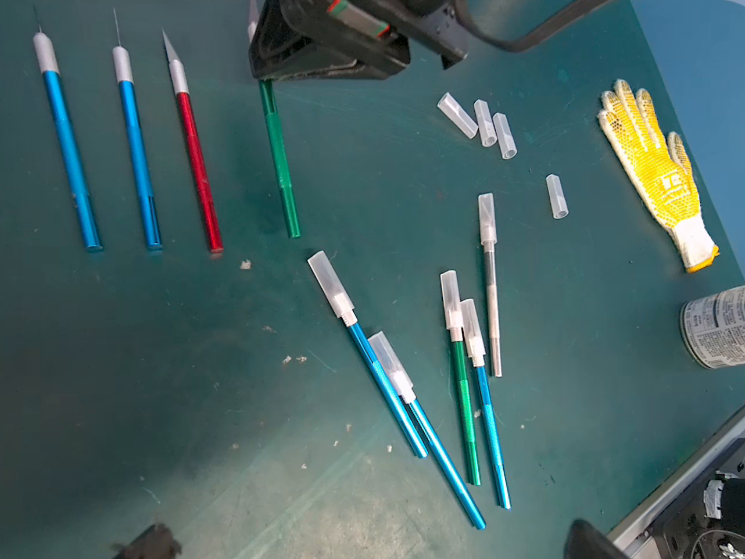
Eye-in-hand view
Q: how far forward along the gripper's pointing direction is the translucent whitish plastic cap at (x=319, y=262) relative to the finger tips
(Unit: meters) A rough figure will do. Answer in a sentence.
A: The forward distance from the fingertips along the tool axis to the translucent whitish plastic cap at (x=319, y=262) is 0.17 m.
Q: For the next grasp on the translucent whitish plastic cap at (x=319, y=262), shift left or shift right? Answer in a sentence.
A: To center on the translucent whitish plastic cap at (x=319, y=262), the arm must translate left.
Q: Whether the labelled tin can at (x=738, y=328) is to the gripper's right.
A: Yes
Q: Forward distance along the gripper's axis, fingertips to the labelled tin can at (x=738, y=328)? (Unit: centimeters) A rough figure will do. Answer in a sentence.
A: The approach-axis offset between the TCP and the labelled tin can at (x=738, y=328) is 26 cm.
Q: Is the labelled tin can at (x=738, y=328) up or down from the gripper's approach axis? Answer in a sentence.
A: In the gripper's frame, the vertical direction toward the labelled tin can at (x=738, y=328) is down.
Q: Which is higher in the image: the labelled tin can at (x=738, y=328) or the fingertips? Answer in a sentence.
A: The labelled tin can at (x=738, y=328) is higher in the image.
